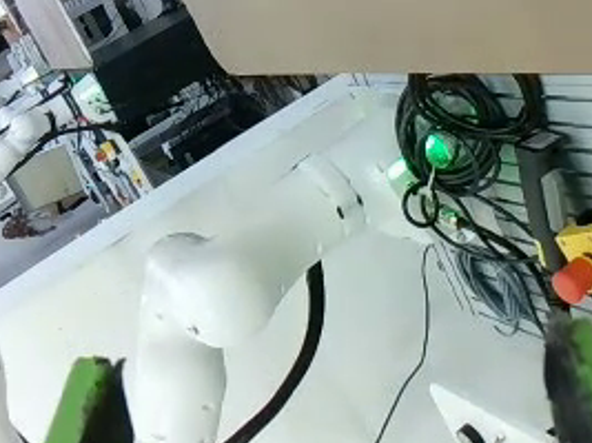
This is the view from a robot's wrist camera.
Query: how far away is the surface at (446, 253) from the camera in this shot
Use cm.
Result: 119.7 cm.
Query: Using depth, how far is the surface at (358, 80) from the surface at (116, 244)? Use cm.
Result: 104.9 cm.
Query: Estimate the camera's range to the surface at (151, 304). Use cm.
Result: 91.2 cm.
Query: Is the surface at (116, 244) at a shallower depth than the surface at (422, 196)? (yes/no)
Result: No.
